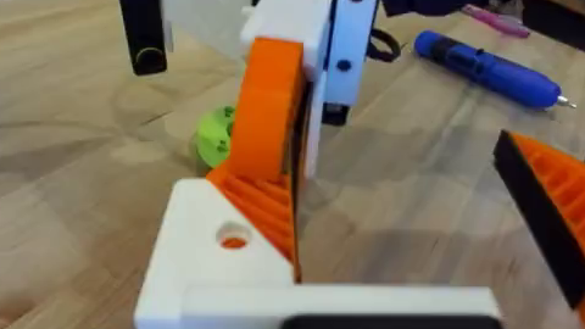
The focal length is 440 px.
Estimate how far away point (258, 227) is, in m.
0.111
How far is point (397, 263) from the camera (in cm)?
35.6
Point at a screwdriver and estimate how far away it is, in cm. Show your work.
Location: (517, 82)
Edges: (418, 36), (573, 108)
Span in pixels = √((573 − 418)² + (108 − 36)²) = 171 px
Actual span ≈ 24.3 cm
Distance from the camera = focal length × actual span ÷ span in pixels = 440 × 24.3 ÷ 171 = 62.5 cm
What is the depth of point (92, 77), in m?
0.458
